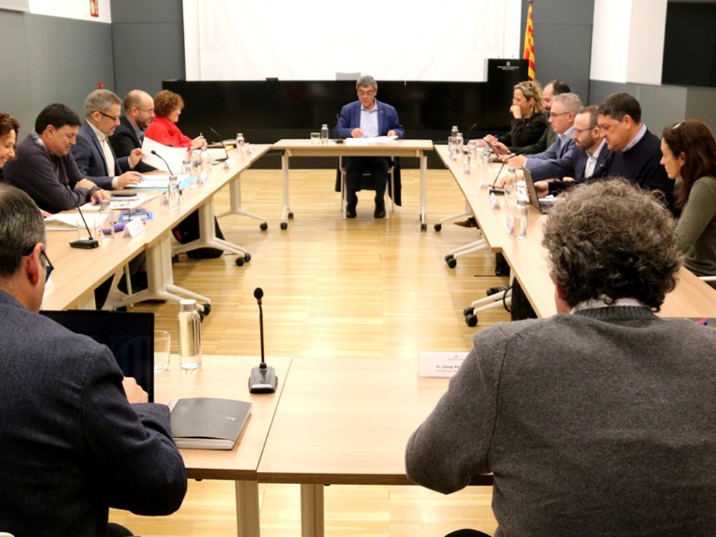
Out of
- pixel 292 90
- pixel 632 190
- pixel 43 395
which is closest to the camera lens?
pixel 43 395

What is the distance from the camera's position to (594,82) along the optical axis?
1098cm

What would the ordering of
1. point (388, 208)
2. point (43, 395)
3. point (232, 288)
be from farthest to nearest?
point (388, 208) → point (232, 288) → point (43, 395)

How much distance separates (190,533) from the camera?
264cm

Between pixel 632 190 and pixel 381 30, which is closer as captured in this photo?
pixel 632 190

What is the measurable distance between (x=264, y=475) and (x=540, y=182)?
343cm

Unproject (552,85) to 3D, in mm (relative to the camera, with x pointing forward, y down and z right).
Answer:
(6852, -1518, 1610)

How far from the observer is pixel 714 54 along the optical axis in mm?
10783

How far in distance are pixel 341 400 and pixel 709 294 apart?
1.50m

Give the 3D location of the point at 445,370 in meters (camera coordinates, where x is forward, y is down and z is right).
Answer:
(2.18, 0.27, 0.23)

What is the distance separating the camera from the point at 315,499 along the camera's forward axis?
6.61 ft

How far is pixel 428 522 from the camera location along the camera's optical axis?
8.95 feet

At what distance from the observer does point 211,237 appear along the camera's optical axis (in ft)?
19.9

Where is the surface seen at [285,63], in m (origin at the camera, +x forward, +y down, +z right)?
(11.25, -2.83, -1.00)

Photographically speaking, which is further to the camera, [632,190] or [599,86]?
[599,86]

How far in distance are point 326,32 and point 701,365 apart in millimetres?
10470

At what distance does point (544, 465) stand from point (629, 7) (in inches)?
366

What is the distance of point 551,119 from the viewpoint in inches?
228

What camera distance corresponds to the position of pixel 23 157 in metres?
4.21

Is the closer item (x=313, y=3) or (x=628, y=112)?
(x=628, y=112)

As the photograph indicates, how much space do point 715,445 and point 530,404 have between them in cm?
28

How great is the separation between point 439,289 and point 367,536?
9.47ft

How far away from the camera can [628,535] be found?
4.04ft
